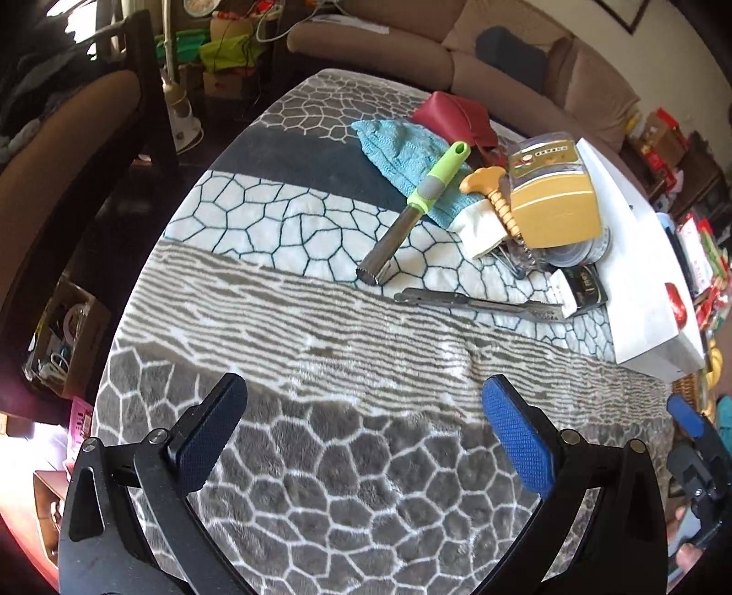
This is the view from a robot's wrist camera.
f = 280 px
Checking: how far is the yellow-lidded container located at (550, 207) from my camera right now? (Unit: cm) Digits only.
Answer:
19.7
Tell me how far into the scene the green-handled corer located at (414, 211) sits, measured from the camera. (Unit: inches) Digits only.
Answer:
8.9
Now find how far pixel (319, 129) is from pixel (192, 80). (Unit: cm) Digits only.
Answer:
126.3
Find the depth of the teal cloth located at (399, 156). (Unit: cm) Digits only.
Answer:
26.7
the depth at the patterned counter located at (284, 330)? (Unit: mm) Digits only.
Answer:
186
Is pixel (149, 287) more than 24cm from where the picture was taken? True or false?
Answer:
False.
